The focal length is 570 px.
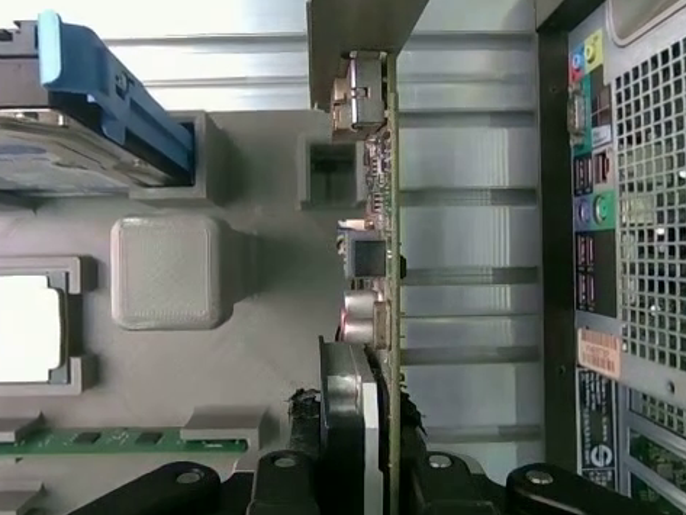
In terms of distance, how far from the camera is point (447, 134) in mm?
291

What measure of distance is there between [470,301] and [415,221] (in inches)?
1.93

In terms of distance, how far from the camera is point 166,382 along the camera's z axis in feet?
0.921

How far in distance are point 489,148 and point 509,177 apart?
0.018 meters

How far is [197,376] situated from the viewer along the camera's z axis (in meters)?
0.282

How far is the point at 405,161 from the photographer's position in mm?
290

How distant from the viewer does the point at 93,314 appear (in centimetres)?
27.8

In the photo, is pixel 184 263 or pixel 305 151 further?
pixel 305 151

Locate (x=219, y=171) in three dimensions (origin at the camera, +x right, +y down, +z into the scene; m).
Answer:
(-0.058, -0.040, 0.266)

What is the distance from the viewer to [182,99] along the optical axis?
287 millimetres

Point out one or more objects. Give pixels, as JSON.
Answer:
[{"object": "gpu", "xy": [390, 242]}]

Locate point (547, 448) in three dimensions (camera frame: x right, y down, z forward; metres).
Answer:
(0.098, 0.092, 0.277)

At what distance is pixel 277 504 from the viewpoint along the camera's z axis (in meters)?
0.091

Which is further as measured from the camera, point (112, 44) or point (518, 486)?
point (112, 44)

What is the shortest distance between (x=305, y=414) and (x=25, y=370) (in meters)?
0.187

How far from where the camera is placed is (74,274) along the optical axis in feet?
0.880

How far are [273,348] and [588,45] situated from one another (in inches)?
7.98

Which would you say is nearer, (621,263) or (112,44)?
(621,263)
